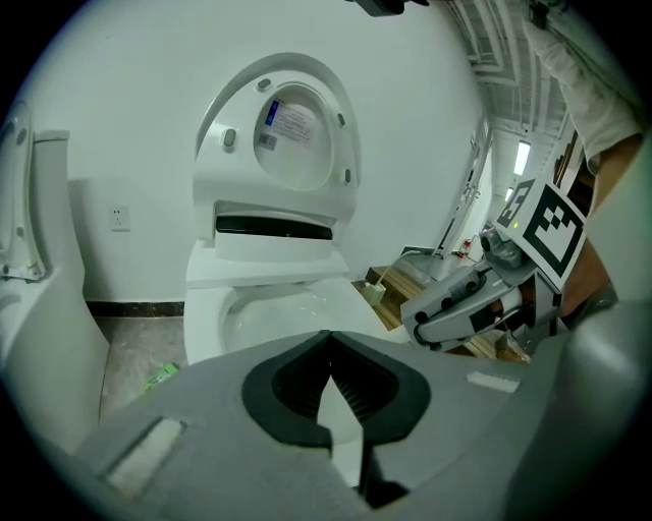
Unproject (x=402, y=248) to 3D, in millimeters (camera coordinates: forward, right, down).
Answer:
(1201, 623, -73)

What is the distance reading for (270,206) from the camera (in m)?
0.309

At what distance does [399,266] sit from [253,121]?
1298 mm

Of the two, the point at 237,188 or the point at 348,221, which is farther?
the point at 348,221

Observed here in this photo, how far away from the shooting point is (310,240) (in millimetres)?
387

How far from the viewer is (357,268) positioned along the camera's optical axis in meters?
0.996

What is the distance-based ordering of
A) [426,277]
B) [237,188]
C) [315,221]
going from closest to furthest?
[237,188] < [315,221] < [426,277]

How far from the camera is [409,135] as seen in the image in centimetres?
64.1

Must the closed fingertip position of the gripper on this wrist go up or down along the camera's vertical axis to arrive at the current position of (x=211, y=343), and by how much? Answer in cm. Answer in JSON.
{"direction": "down", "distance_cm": 7.0}

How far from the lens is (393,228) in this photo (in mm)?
993

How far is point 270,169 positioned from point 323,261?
0.921 ft

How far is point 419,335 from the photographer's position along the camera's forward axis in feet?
0.448

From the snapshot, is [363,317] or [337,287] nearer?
[363,317]

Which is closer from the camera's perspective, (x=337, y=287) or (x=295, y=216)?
(x=295, y=216)

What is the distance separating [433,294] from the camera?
5.51 inches

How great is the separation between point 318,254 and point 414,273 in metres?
1.055

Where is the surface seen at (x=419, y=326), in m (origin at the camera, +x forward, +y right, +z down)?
(0.133, 0.091, 0.069)

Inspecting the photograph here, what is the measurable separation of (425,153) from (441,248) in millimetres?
1591

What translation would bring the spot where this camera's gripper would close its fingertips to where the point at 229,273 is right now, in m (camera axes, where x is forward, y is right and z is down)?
(0.167, -0.205, -0.022)

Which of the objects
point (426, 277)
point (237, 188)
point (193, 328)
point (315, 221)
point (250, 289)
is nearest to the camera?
point (193, 328)

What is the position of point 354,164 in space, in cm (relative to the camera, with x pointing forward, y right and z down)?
(39.2, 7.4, -26.4)

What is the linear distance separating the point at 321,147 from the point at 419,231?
1.182 metres

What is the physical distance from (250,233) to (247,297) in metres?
0.171

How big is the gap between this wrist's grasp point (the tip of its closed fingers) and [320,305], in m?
0.344

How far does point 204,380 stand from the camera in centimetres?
4.3

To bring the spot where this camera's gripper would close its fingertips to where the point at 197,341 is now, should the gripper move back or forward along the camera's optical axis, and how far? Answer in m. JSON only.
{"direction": "forward", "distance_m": 0.054}

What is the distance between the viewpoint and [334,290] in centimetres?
40.8
